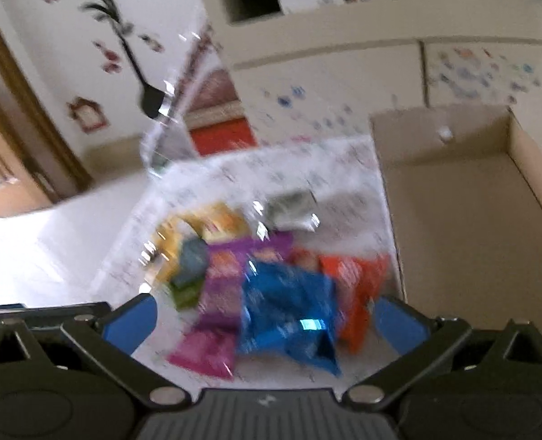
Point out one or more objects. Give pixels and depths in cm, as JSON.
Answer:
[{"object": "blue foil packet", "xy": [288, 315], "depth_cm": 21.9}, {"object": "cardboard box", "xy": [478, 229], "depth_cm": 29.4}, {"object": "orange packet", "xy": [356, 288], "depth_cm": 27.2}]

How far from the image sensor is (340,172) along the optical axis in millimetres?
424

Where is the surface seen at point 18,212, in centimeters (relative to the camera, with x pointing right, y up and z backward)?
(-127.1, 3.5, -135.6)

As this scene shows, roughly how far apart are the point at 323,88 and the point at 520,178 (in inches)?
10.93

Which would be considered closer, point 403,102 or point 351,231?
point 351,231

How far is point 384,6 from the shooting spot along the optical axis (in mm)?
324

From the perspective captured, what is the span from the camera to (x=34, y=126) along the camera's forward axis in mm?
999

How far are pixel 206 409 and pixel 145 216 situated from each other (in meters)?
0.480

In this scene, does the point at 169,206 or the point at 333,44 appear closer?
the point at 333,44

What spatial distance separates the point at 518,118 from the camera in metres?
0.374

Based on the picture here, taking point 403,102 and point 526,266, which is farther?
point 403,102

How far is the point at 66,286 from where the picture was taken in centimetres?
87.6

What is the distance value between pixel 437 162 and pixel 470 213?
0.298ft

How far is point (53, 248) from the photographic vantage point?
3.429ft

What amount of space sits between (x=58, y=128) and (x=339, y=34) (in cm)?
117.9

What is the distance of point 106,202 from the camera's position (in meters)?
1.124

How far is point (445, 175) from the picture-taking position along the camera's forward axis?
356 millimetres

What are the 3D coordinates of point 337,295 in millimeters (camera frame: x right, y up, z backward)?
(55, -63, -273)
